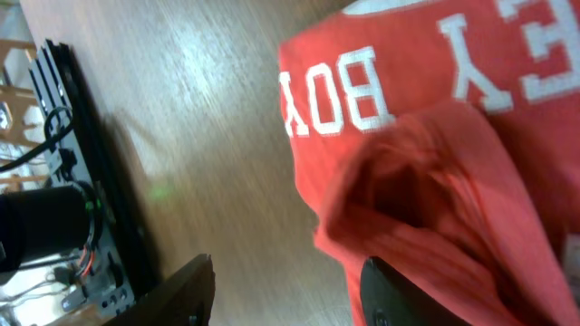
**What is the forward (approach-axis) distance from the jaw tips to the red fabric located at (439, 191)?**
4.1cm.

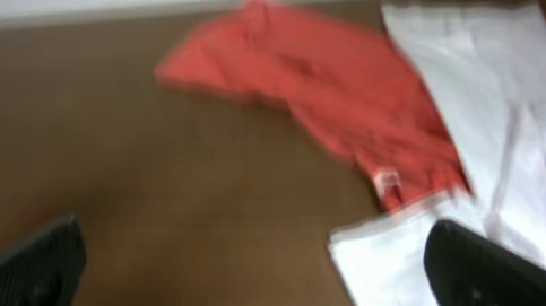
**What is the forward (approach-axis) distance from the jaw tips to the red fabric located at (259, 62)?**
34.0cm.

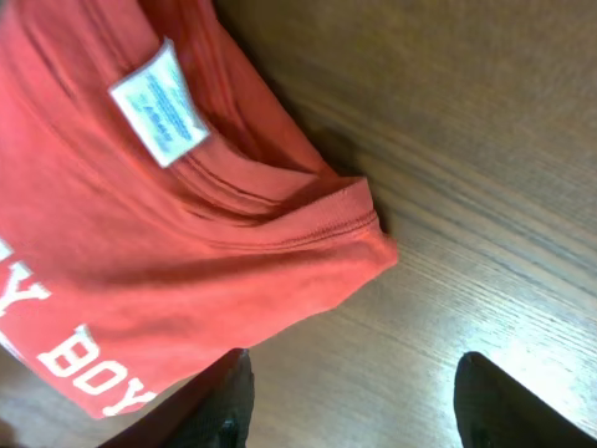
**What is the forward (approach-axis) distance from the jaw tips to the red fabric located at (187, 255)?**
9.8cm.

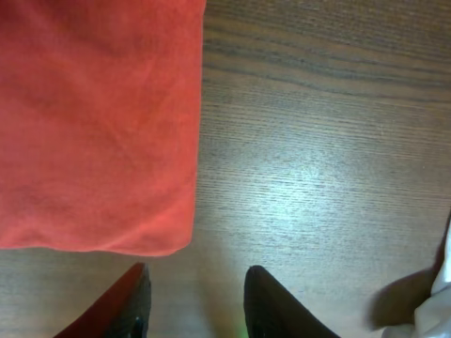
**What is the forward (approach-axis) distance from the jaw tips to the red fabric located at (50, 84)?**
11.0cm.

